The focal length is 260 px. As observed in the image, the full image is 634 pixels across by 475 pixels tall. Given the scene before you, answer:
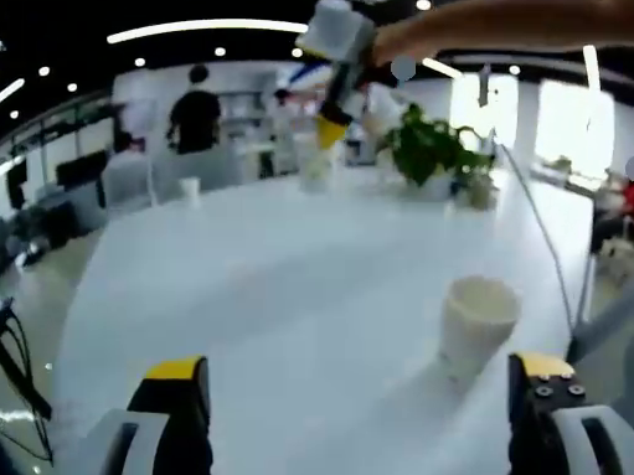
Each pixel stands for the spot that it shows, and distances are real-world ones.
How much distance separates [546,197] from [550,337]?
118.0 centimetres

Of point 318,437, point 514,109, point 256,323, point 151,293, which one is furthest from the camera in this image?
point 514,109

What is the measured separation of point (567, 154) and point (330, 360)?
18.550ft

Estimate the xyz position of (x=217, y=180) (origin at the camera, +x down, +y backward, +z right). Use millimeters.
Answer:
(-287, -1254, -507)

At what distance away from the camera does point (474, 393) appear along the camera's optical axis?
0.676ft

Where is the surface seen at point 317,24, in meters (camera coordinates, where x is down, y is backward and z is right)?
(-0.235, -0.222, -0.009)

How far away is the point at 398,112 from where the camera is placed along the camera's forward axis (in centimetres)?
149.6

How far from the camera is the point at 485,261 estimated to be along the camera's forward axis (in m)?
0.46

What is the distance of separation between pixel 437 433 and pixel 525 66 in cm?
624.8

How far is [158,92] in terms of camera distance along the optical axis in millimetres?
3534

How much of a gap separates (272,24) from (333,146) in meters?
3.74

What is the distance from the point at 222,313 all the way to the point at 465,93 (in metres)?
6.38

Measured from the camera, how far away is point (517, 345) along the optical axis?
250 millimetres

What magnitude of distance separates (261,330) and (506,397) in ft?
1.01

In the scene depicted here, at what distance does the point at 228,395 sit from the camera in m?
0.23

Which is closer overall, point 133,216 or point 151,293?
point 151,293

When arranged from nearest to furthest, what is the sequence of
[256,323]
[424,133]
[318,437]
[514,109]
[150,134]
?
[318,437] → [256,323] → [424,133] → [150,134] → [514,109]

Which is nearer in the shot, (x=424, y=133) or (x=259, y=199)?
(x=424, y=133)

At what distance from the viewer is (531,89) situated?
3323 millimetres

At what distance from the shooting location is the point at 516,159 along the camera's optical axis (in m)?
4.05

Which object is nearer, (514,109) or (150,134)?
(150,134)

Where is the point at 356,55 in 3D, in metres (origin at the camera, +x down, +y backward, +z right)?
(-0.207, -0.246, 0.038)

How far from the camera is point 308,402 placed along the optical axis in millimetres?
227
